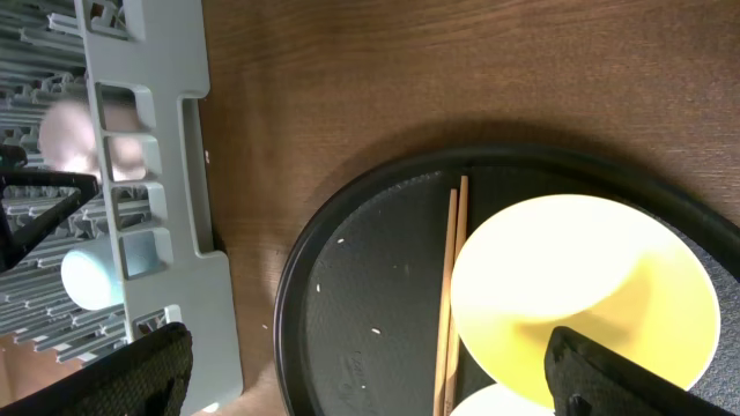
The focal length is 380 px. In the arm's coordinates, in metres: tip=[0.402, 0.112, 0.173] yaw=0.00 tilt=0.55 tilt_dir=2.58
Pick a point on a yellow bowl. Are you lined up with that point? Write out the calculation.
Yellow bowl: at (574, 249)
Going straight down, the gripper lands at: (476, 241)
Offset right in the image ≈ 0.049 m
Offset up in the image ≈ -0.006 m
Image right, in the arm's axes = (cos(yaw), sin(yaw)) = (cos(0.00), sin(0.00)) = (1.000, 0.000)
Image up, in the arm's axes = (-sin(yaw), cos(yaw)) = (0.000, 1.000)
Move = offset right · image right + offset up · image up = 0.049 · (1.000, 0.000) + (-0.006) · (0.000, 1.000) = (0.049, -0.006) m
New position = tip + move = (0.402, 0.112) + (0.049, -0.006) = (0.451, 0.106) m
Distance to move = √(0.049² + (-0.006)²) = 0.049 m
Lined up (within 0.02 m)? 0.049 ≥ 0.02, so no
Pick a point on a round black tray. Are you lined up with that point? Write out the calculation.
Round black tray: at (359, 292)
Going straight down, the gripper lands at: (476, 241)
Offset right in the image ≈ -0.102 m
Offset up in the image ≈ -0.066 m
Image right, in the arm's axes = (cos(yaw), sin(yaw)) = (cos(0.00), sin(0.00)) = (1.000, 0.000)
Image up, in the arm's axes = (-sin(yaw), cos(yaw)) = (0.000, 1.000)
Move = offset right · image right + offset up · image up = -0.102 · (1.000, 0.000) + (-0.066) · (0.000, 1.000) = (-0.102, -0.066) m
New position = tip + move = (0.402, 0.112) + (-0.102, -0.066) = (0.300, 0.046) m
Distance to move = √((-0.102)² + (-0.066)²) = 0.121 m
Lined up (within 0.02 m)? 0.121 ≥ 0.02, so no
